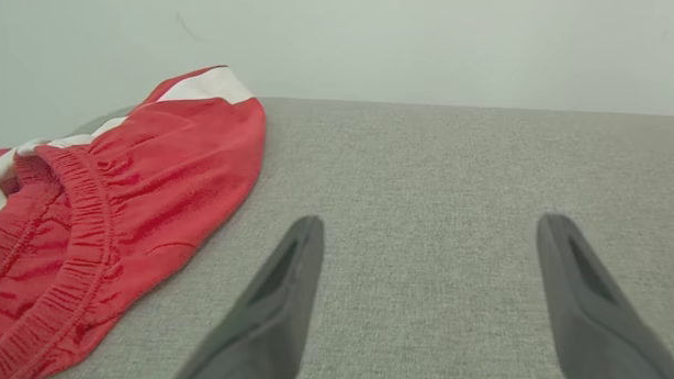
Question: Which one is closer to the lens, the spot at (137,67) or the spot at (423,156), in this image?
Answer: the spot at (423,156)

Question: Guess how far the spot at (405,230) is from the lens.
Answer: around 286 millimetres

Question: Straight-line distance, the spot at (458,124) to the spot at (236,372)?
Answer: around 361 millimetres

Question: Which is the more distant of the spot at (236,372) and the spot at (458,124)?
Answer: the spot at (458,124)

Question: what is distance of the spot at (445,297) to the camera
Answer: around 243 millimetres

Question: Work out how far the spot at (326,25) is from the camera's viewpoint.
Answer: around 615 millimetres

